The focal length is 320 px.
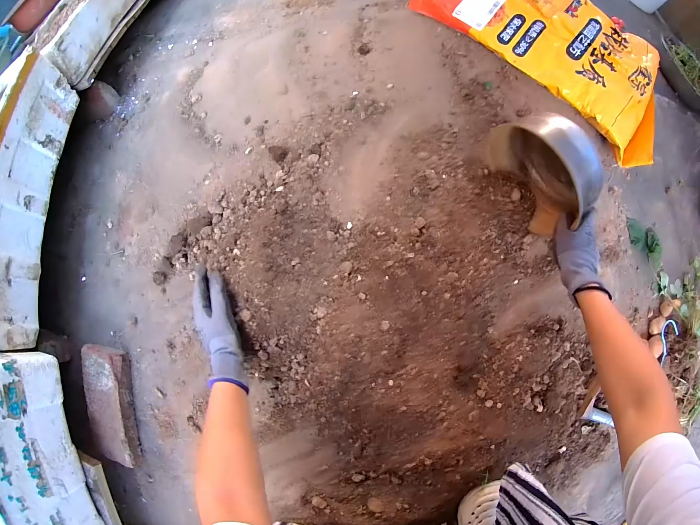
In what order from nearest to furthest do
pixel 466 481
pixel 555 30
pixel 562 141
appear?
1. pixel 562 141
2. pixel 466 481
3. pixel 555 30

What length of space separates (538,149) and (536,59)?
0.231 meters

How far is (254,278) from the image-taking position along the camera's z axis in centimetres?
43.4

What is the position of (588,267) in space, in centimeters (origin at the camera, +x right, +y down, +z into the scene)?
(32.4, 0.6, 35.3)

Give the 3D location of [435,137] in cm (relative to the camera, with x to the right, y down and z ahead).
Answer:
(14.7, -22.5, 53.2)

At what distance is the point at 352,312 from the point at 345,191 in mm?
214

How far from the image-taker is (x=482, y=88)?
1.784 feet

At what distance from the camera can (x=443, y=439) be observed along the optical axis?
40.1 centimetres

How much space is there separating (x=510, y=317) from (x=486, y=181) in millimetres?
234

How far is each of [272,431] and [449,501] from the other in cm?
31.6

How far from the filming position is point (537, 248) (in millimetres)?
505

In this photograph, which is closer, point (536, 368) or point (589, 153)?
point (589, 153)

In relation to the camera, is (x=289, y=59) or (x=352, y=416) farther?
(x=289, y=59)

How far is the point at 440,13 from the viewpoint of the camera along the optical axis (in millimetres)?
532

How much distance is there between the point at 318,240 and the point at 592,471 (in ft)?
2.461

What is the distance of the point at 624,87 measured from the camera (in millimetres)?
417

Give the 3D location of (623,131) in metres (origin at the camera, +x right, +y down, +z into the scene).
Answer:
(0.552, -0.284, 0.445)

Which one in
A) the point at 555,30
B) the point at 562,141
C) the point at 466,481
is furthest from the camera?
the point at 555,30

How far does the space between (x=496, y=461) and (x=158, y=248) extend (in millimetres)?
690

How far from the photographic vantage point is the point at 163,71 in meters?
0.602

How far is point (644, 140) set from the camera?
0.423 m

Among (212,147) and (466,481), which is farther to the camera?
(212,147)

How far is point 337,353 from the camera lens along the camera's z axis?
44.5 cm
